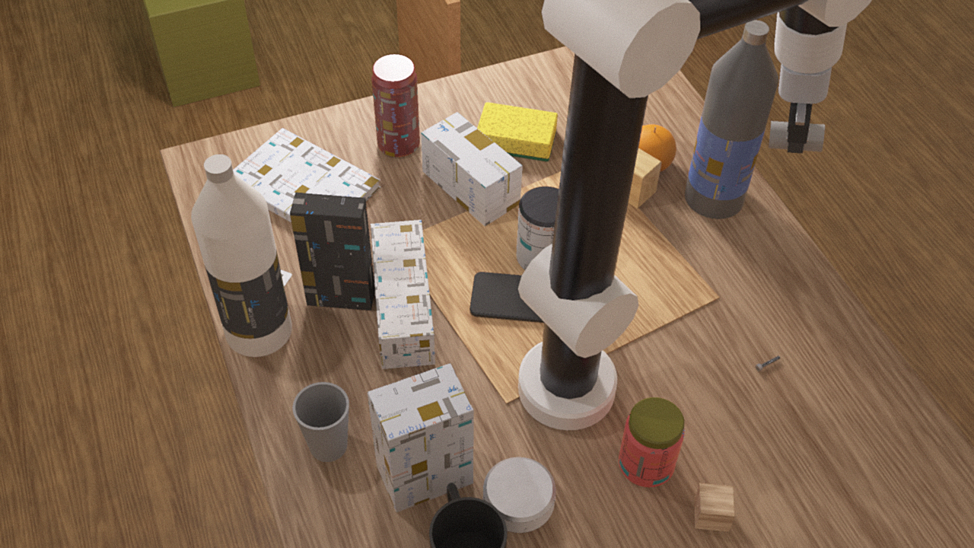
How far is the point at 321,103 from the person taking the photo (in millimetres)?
3103

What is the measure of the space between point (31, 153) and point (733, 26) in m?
2.418

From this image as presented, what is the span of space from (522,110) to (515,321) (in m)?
0.379

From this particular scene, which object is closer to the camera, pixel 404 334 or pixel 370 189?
pixel 404 334

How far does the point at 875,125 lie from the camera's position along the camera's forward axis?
10.092ft

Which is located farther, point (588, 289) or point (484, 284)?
point (484, 284)

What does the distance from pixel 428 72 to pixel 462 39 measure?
1.255 ft

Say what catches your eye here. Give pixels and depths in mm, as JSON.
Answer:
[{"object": "box", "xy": [422, 436], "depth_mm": 1197}]

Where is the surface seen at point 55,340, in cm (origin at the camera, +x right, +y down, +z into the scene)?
(-100.6, 15.5, 257.5)

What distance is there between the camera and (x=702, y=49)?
3.274m

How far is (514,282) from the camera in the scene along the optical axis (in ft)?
4.955

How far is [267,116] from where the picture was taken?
306.5 centimetres

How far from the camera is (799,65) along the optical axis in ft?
3.904

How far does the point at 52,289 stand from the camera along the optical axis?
2.670 m

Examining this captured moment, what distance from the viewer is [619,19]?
913mm

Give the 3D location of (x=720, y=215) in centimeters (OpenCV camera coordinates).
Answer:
(33.8, -8.4, 159.9)

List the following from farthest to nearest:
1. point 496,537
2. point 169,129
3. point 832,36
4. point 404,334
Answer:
point 169,129
point 404,334
point 496,537
point 832,36

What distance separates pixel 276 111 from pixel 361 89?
0.248m
